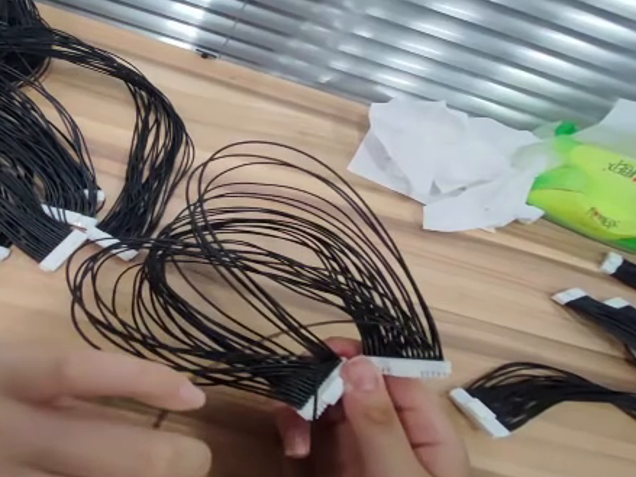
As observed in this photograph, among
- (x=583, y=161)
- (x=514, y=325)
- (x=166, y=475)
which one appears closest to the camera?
(x=166, y=475)

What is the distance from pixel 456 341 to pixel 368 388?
0.15m

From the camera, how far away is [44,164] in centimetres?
22.1

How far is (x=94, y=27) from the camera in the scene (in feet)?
1.13

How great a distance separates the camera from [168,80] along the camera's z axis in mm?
343

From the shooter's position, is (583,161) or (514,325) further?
(583,161)

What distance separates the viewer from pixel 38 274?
20.4 centimetres

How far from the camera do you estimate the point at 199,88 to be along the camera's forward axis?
35.3 cm

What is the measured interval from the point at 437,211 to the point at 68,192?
0.842 feet

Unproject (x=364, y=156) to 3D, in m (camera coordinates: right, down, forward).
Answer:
(0.035, -0.091, 0.394)

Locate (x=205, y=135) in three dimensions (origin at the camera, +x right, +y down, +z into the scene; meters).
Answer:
(-0.082, -0.101, 0.324)

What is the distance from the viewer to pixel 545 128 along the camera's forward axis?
1.454ft

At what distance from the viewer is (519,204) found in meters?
0.40

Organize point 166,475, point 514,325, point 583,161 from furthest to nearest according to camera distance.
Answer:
point 583,161 → point 514,325 → point 166,475

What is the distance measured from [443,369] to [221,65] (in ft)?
1.14

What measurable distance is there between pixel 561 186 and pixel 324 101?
8.14 inches

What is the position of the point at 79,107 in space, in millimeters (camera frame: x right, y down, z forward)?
(-163, -121, 280)

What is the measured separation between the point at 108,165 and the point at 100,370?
206 mm

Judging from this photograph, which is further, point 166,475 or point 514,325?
point 514,325

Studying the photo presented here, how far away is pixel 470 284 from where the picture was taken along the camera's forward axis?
1.171 feet

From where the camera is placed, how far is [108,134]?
277mm

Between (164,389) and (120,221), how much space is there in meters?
0.16
